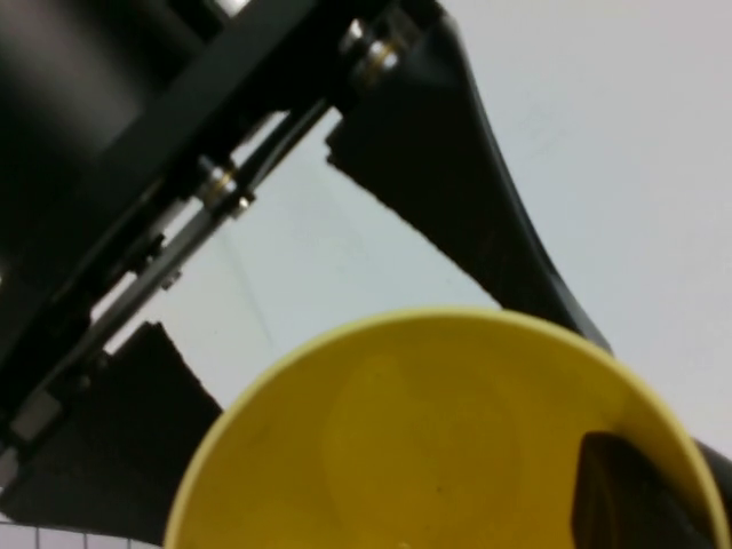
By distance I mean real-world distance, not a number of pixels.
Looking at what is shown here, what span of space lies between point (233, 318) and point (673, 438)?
35.90 inches

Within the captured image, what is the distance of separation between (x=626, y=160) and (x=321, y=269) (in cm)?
45.3

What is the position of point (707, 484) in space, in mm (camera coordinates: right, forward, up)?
(44, 87, -25)

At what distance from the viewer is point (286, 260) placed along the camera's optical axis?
1008 millimetres

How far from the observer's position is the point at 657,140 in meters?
0.619

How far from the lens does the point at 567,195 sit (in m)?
0.655

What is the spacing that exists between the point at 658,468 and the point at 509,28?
702 millimetres

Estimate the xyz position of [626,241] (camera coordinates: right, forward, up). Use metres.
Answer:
(0.239, 0.617, 0.036)

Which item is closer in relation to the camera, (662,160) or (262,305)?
(662,160)

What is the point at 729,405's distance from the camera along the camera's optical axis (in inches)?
21.72

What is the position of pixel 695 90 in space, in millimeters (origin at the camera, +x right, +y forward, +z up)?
(296, 608, 167)

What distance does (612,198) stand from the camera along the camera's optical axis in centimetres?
63.1

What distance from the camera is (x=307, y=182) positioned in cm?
101.5

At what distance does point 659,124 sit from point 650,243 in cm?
10.9

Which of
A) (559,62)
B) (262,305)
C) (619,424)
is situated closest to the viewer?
(619,424)

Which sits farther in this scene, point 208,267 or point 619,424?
point 208,267

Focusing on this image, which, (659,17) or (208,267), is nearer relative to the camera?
(659,17)

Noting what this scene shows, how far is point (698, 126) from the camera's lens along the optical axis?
60.1cm

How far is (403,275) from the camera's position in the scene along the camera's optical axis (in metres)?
0.886

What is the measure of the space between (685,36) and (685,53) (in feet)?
0.055

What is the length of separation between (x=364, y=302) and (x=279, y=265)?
169 millimetres

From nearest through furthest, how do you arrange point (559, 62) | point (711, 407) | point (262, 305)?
point (711, 407)
point (559, 62)
point (262, 305)

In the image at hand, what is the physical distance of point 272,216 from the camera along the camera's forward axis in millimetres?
1040
